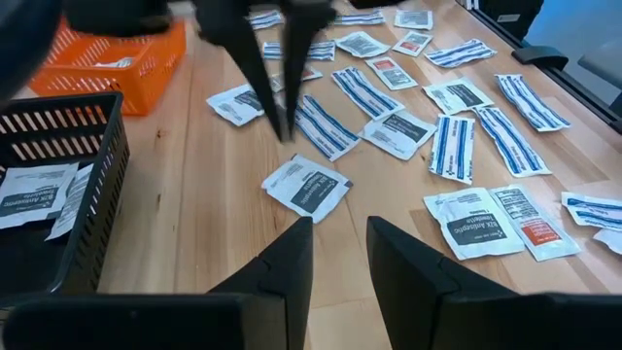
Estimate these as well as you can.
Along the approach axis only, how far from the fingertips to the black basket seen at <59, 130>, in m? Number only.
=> 0.136
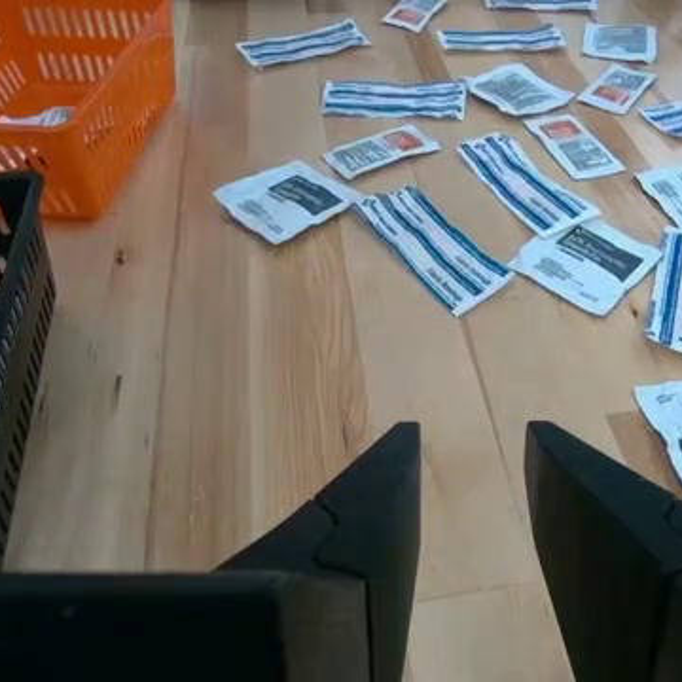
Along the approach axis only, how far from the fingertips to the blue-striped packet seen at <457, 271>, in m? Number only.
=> 0.180
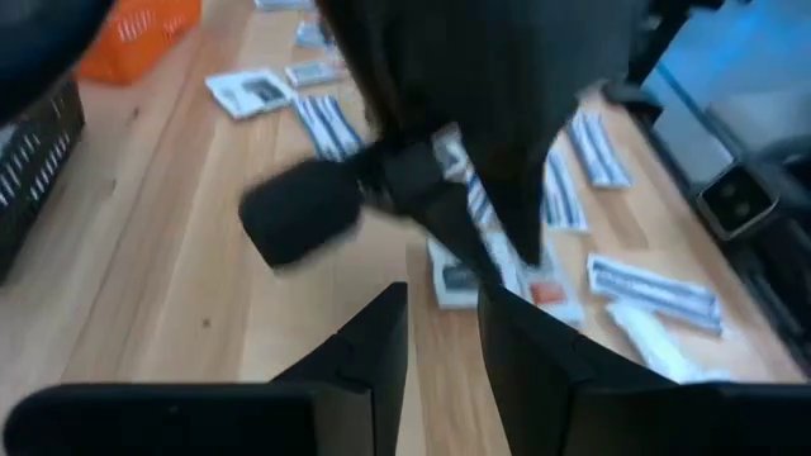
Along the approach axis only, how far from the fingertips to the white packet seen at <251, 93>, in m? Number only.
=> 0.249
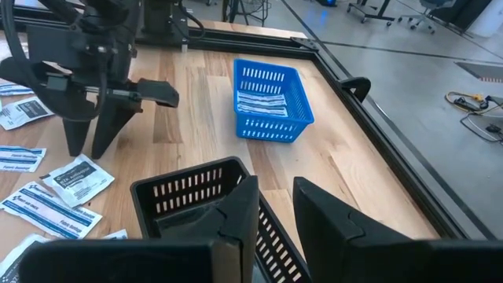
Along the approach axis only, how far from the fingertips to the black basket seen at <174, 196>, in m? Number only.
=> 0.130
